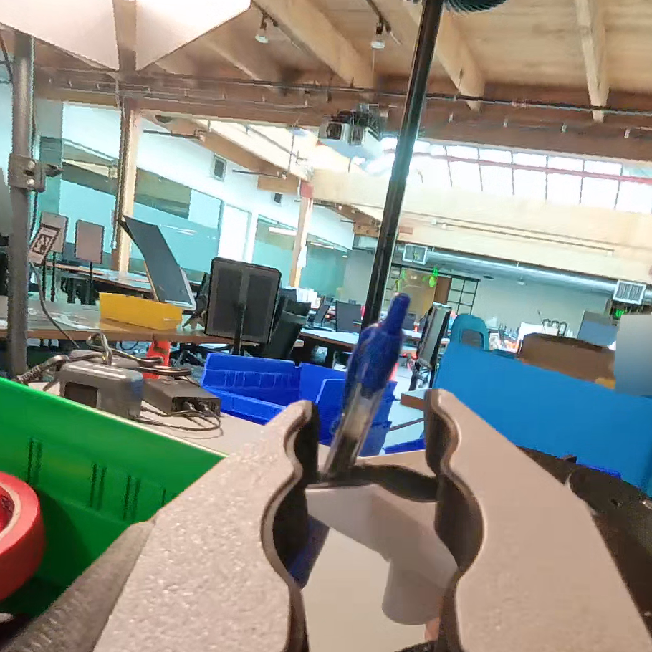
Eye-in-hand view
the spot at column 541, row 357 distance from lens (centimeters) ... 102
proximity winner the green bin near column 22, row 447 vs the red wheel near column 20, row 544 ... red wheel
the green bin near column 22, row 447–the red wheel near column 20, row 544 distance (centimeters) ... 8
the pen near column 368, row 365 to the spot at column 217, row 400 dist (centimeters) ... 63
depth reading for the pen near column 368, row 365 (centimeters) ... 17
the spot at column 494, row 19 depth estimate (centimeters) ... 501
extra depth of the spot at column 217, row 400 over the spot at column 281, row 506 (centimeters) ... 68
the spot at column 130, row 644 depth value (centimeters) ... 7
